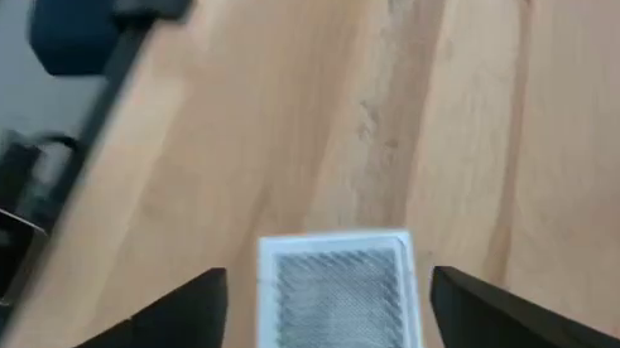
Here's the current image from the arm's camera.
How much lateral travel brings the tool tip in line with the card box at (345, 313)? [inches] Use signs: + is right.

0.5

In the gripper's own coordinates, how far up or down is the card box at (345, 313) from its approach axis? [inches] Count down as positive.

1.6

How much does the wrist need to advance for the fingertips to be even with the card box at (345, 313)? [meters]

0.045

